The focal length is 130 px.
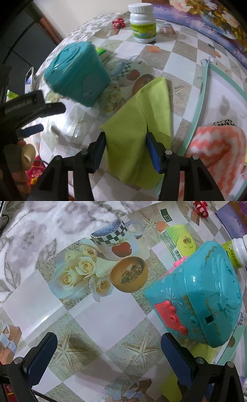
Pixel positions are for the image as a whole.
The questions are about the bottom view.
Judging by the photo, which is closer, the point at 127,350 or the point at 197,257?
the point at 197,257

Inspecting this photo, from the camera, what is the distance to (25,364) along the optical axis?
0.181ft

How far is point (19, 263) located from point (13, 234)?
0.053 m

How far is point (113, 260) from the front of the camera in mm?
142

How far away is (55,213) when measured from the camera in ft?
0.419

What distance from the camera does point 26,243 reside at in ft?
0.379

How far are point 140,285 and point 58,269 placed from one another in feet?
0.316

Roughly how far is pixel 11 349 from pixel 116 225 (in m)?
0.209

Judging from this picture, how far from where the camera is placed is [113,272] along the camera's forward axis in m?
0.141

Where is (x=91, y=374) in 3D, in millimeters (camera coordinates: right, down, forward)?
(-36, 88, 129)

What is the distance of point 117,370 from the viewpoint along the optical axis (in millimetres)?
138

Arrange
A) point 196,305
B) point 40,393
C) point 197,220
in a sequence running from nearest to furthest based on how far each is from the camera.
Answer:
1. point 196,305
2. point 40,393
3. point 197,220

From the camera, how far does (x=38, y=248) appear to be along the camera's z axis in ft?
0.395

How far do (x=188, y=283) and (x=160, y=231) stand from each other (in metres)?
0.136

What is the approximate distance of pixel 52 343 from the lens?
92 mm

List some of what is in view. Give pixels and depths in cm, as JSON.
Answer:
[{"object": "green carton", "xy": [181, 240], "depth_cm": 15.1}, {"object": "green cloth", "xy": [202, 352], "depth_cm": 16.2}, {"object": "teal box", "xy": [203, 296], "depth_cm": 7.2}]

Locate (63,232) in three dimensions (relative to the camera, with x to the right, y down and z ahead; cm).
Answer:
(-7.5, -8.9, 13.0)
